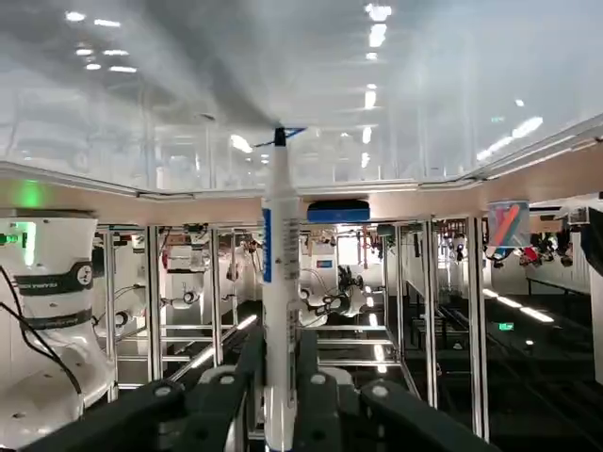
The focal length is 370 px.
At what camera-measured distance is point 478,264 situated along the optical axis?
45.76 inches

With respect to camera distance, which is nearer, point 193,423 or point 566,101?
point 193,423

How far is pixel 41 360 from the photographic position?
64.0 cm

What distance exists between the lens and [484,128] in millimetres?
160

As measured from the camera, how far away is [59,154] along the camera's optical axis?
0.592ft

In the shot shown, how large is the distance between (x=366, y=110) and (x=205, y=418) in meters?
0.109

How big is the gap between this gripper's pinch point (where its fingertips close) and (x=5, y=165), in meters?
0.175

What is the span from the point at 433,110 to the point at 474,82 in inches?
0.97

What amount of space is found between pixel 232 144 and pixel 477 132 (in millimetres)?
113

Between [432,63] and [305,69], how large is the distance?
1.32 inches

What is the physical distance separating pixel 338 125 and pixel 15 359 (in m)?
0.753

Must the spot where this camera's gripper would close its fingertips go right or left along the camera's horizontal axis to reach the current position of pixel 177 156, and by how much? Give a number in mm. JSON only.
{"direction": "left", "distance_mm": 58}

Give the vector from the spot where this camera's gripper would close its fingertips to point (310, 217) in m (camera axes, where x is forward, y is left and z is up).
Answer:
(0.477, -0.021, 0.075)

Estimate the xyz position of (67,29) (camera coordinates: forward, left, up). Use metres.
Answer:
(0.074, 0.048, 0.041)

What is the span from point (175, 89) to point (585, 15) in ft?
0.329

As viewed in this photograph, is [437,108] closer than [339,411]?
No

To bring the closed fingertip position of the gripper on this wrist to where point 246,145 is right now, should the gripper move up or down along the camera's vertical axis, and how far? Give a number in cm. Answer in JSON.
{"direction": "up", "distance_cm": 9.2}

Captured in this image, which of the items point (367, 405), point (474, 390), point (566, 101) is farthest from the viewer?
point (474, 390)

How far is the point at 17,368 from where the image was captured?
629 mm

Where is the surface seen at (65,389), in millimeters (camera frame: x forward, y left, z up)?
(632, 415, -277)

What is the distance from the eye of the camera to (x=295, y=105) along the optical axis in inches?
4.86

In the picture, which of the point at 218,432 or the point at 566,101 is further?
the point at 566,101

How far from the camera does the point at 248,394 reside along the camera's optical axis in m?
0.116

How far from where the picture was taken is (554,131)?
16.1 cm

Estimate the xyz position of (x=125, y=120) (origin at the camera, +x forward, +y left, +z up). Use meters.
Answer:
(0.132, 0.065, 0.040)

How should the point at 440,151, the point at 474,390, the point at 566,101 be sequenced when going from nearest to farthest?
the point at 566,101 → the point at 440,151 → the point at 474,390

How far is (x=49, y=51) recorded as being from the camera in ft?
0.272
